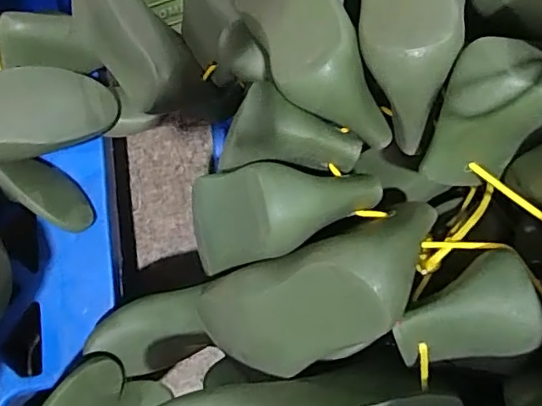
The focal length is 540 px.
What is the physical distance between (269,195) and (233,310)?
0.429ft

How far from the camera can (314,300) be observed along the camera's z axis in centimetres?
31.8

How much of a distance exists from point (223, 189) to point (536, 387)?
22.8 centimetres

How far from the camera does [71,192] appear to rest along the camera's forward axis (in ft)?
1.871

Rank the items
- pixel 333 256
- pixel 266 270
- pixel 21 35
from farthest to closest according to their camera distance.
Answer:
pixel 21 35, pixel 266 270, pixel 333 256

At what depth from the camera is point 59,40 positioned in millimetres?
541

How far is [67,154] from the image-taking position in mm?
588

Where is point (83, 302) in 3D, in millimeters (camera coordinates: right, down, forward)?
(-194, 98, 572)

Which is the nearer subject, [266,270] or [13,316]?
[266,270]

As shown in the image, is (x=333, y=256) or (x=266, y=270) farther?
(x=266, y=270)

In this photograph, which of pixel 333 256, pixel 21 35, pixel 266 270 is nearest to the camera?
pixel 333 256

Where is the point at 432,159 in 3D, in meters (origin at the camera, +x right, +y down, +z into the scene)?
(0.090, -0.026, 0.297)

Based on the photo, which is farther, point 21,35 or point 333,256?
point 21,35

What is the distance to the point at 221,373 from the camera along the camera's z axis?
1.535ft

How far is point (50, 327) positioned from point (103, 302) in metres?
0.058

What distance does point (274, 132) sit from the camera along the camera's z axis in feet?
1.058

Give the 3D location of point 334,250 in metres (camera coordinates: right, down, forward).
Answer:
(0.034, 0.024, 0.293)

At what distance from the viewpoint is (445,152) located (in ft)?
0.952

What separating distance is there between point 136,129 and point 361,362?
0.334 meters

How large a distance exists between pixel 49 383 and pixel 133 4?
1.279ft

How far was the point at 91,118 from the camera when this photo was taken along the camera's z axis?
0.510 metres

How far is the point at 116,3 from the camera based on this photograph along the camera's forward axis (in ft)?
1.627

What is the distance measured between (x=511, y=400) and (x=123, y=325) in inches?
13.13
